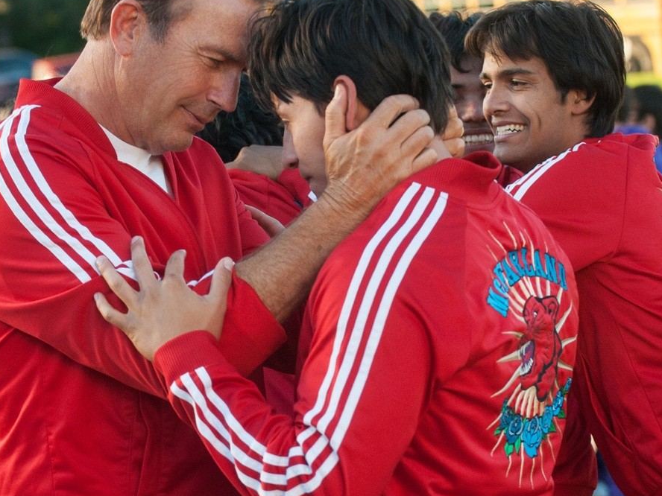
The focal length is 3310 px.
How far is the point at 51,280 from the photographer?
5.03m

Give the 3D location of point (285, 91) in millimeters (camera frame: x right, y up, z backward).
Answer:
(-72, 247, -5214)

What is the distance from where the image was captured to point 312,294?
4914 millimetres

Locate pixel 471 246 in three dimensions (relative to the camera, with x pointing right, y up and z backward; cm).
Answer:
(21, 0, -492)

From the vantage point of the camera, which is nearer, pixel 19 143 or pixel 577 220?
pixel 19 143

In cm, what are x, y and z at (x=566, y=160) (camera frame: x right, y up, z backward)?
(47, 18, -667)

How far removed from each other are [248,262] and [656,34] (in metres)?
72.7

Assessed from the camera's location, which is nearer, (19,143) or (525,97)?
(19,143)

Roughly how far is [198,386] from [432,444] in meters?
0.37

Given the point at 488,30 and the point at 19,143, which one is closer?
the point at 19,143

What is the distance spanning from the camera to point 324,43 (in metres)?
5.06

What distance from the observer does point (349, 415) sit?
183 inches

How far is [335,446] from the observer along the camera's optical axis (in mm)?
4620

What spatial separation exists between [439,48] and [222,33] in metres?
0.45

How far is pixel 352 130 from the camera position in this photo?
5.06 meters

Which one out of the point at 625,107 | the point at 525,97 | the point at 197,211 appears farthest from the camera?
the point at 625,107

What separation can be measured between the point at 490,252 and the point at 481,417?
0.25 m

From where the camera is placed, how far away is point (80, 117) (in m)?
5.41

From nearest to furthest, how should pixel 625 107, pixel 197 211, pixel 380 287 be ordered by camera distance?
pixel 380 287 → pixel 197 211 → pixel 625 107

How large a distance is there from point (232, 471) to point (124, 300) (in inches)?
13.0

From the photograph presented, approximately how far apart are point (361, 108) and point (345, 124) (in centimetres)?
4

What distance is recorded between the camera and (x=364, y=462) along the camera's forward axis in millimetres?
4635

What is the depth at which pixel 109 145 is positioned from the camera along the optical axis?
545 cm
